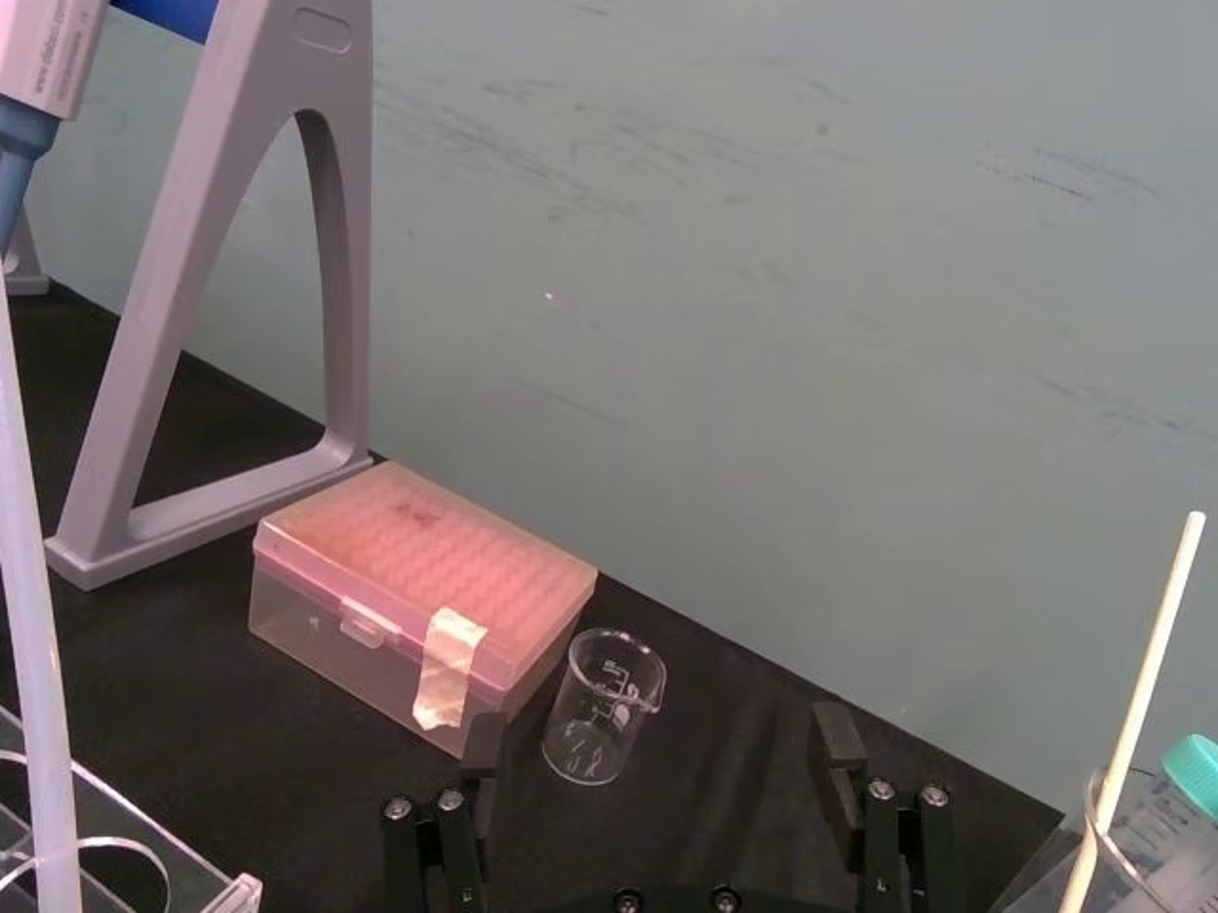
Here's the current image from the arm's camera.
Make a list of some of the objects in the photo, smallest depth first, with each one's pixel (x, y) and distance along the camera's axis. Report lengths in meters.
white pipette: [25, 584]; 0.135 m
gray pipette stand: [265, 63]; 0.259 m
pink pipette tip box: [353, 577]; 0.276 m
small glass beaker: [613, 681]; 0.305 m
gray pipette stand: [23, 272]; 0.485 m

